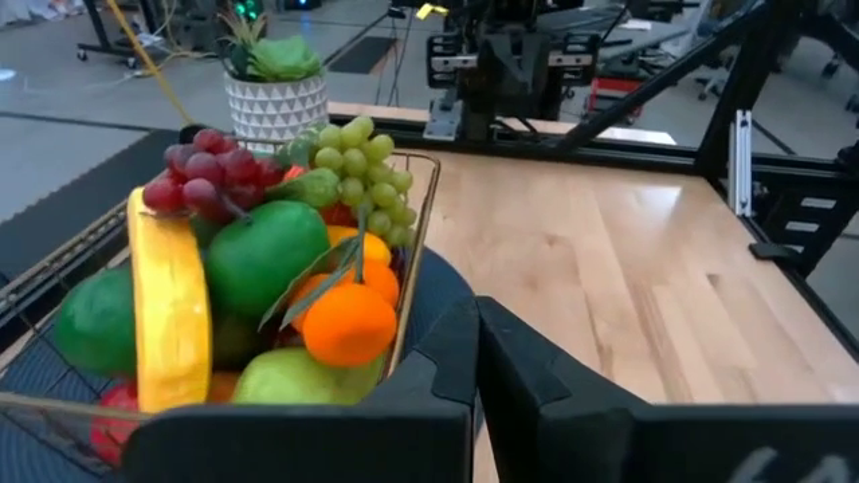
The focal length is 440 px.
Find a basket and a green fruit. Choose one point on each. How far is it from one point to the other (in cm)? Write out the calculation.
Basket: at (51, 415), depth: about 18.6 cm
Green fruit: at (94, 328), depth: about 22.5 cm
Gap in the image plane: about 3.3 cm
Depth gap = 22.5 - 18.6 = 3.9 cm
Total distance = sqrt(gap in the image plane^2 + depth gap^2) = sqrt(3.3^2 + 3.9^2) = 5.1 cm
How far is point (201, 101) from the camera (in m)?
3.162
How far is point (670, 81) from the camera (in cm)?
59.5
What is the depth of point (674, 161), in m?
0.671
